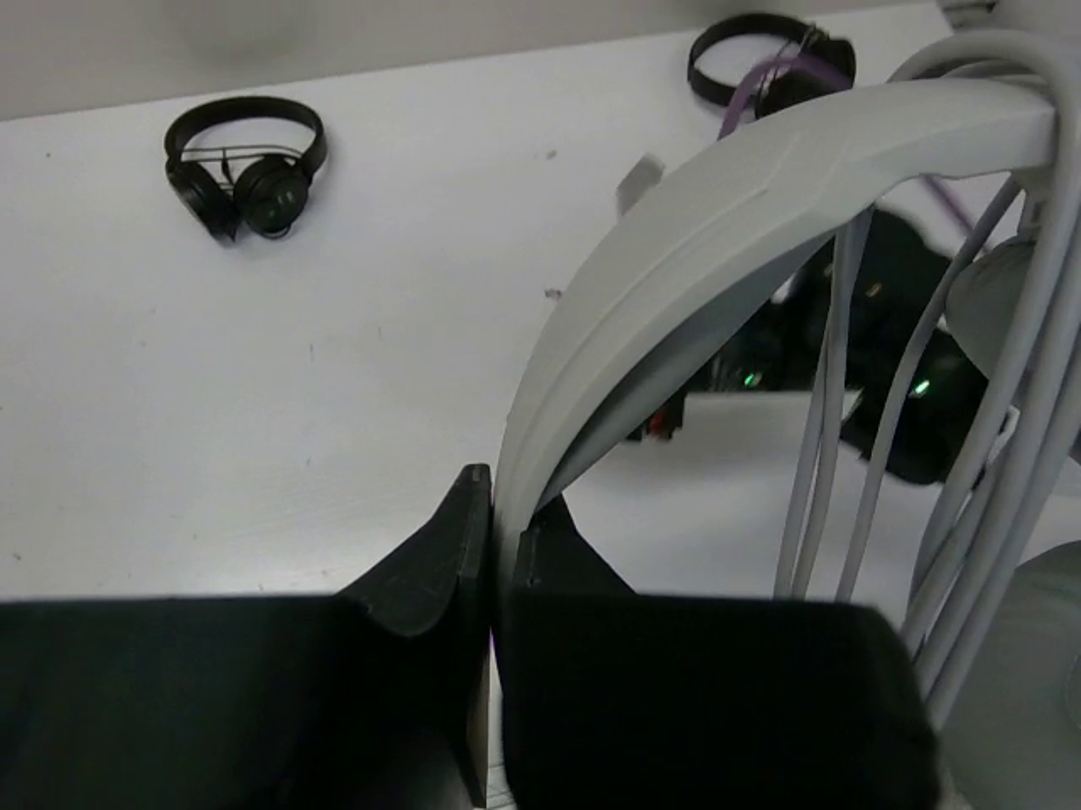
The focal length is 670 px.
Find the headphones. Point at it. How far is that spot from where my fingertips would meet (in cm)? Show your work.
Where the fingertips would meet: at (513, 485), depth ≈ 14.9 cm
Headphones: at (267, 198), depth ≈ 61.0 cm
Ahead = object depth − fingertip depth = 61.0 − 14.9 = 46.1 cm
Right of the fingertips ≈ -24.6 cm
Down from the fingertips ≈ -21.4 cm
Distance = √(ahead² + right² + down²) = √(46.1² + (-24.6)² + (-21.4)²) = 56.5 cm
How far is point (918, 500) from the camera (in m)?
0.60
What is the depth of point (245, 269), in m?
0.64
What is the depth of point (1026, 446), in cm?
10.5
